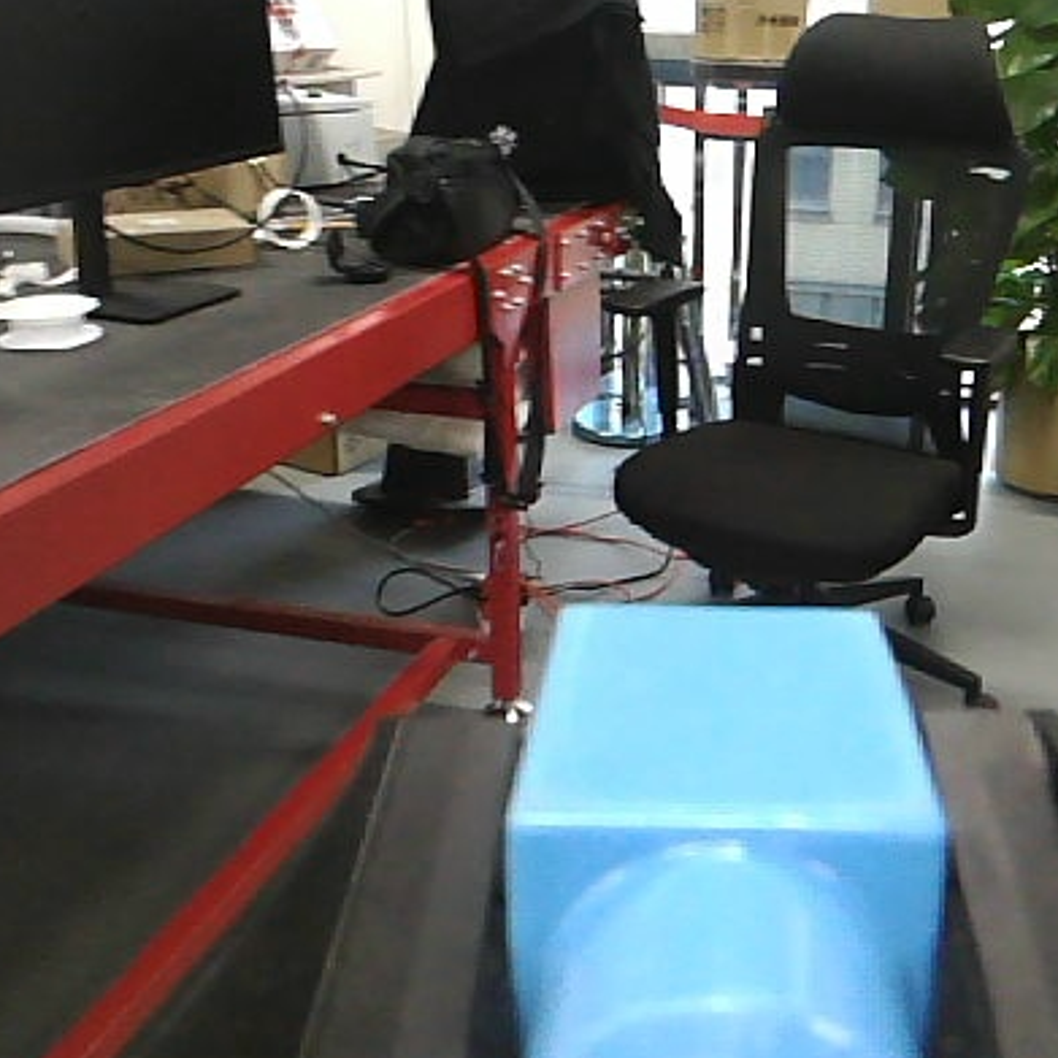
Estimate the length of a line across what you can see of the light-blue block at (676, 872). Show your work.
Physical size ≈ 2.7 cm
Opposite edges: (507, 872), (945, 872)
Size in the image = 945 − 507 = 438 px
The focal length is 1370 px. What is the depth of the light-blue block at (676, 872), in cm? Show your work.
Distance = focal length × physical size ÷ size in the image = 1370 × 2.7 ÷ 438 = 8.4 cm
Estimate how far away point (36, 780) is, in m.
1.954
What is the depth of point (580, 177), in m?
2.256
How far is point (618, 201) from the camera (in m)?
2.315
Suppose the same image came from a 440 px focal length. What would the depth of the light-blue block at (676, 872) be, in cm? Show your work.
Distance = focal length × physical size ÷ size in the image = 440 × 2.7 ÷ 438 = 2.7 cm
